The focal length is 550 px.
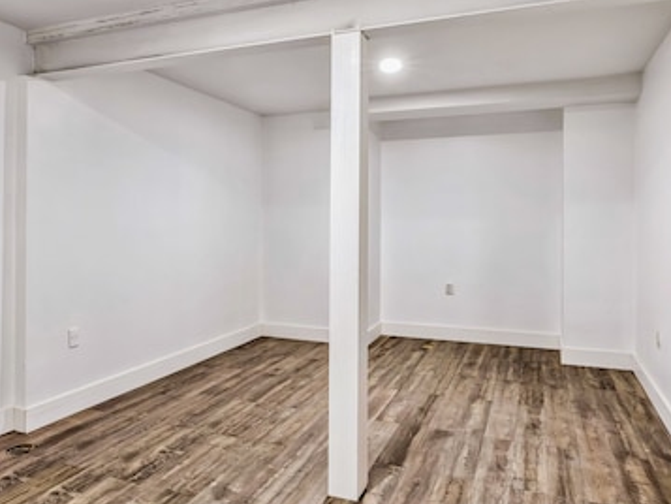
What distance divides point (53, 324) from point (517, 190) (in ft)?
14.2

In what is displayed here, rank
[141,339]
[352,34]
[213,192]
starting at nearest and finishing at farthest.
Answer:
1. [352,34]
2. [141,339]
3. [213,192]

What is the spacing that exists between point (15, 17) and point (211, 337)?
120 inches

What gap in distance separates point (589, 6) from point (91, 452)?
3.22 m

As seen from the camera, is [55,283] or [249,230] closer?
[55,283]

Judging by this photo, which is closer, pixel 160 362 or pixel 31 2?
pixel 31 2

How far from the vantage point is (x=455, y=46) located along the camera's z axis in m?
3.59

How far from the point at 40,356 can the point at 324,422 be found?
1809 millimetres

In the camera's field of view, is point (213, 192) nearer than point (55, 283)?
No

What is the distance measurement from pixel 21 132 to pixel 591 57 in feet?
12.4

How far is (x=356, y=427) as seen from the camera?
8.37ft

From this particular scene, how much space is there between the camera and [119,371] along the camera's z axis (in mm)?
3927

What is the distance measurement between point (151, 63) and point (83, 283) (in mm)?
1558

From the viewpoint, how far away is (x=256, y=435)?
328cm

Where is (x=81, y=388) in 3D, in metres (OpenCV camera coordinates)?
(-1.70, 0.91, 3.58)

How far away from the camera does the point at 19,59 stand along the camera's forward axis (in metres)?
3.16

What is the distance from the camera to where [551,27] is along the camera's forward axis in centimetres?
328

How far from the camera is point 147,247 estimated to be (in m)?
4.17

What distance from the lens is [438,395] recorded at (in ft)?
13.5

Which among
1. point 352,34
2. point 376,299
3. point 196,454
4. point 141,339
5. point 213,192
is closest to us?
point 352,34

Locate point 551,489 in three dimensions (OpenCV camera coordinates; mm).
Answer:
(1012, 1120, 2712)

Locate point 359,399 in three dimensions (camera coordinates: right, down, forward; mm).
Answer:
(105, 677, 2567)

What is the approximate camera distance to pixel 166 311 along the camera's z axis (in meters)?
4.41
